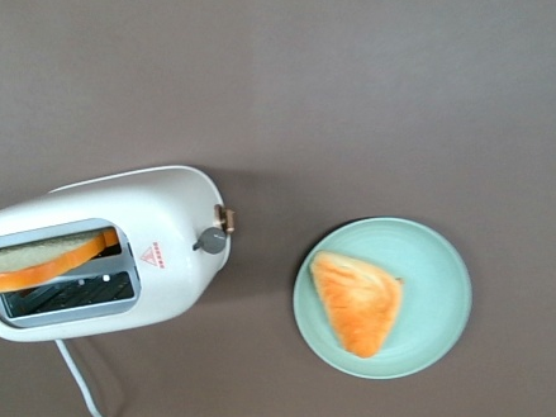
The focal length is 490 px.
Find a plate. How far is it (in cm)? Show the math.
Location: (407, 249)
Edge pixels: (294, 298), (471, 298)
Size in the image = 471 - 294 = 177 px
Real size ≈ 20.5 cm
Depth = focal length * real size / size in the image = 490 * 20.5 / 177 = 56.8 cm
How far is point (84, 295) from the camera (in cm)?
45.6
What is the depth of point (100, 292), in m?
0.454
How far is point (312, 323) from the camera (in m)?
0.592
